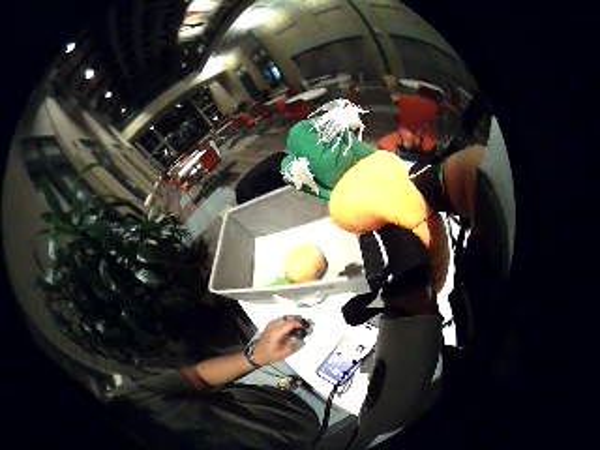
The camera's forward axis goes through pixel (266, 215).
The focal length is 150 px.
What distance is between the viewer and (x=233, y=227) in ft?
1.350

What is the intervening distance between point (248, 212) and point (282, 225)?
0.113 metres

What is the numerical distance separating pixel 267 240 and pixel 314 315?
26.1 cm

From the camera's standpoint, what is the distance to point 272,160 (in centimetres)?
72.8

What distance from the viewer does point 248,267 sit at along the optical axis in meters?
0.411

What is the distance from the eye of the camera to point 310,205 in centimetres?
37.9

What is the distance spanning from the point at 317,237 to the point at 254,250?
0.205m

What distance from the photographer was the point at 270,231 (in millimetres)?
466

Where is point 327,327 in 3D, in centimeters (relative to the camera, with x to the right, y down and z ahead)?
(13.4, 24.8, 25.4)

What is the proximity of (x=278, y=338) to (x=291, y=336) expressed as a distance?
0.121ft

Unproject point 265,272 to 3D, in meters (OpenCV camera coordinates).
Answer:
(-0.002, 0.167, 0.403)

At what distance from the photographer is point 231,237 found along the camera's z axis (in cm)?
38.9

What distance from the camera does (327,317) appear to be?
10.50 inches

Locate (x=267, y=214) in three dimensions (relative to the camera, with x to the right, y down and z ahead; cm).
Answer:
(0.3, -0.2, 41.4)

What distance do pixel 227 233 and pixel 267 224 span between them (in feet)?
0.409

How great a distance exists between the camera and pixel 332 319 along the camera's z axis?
10.20 inches

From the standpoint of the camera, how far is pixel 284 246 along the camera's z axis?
0.427 meters

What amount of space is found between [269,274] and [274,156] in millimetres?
587
